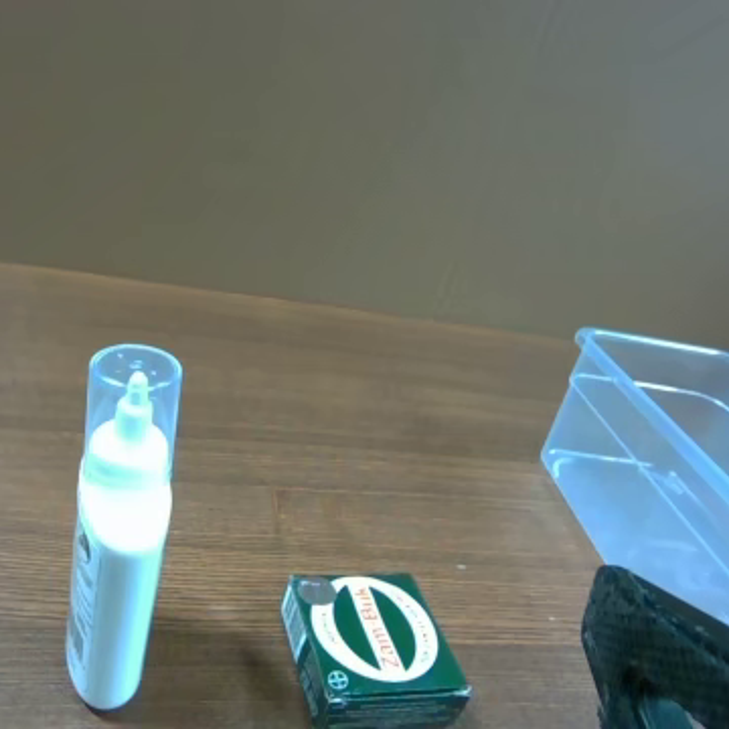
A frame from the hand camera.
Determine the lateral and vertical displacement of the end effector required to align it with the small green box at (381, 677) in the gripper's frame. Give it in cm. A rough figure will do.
Aligning the claw with the small green box at (381, 677) in the gripper's frame takes 4 centimetres to the right and 15 centimetres down.

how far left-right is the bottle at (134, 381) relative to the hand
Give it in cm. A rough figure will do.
For the bottle at (134, 381): 4 centimetres to the left.

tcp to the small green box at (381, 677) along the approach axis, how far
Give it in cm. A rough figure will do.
11 centimetres.

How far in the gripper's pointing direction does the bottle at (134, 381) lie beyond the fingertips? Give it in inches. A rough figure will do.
4 inches ahead.

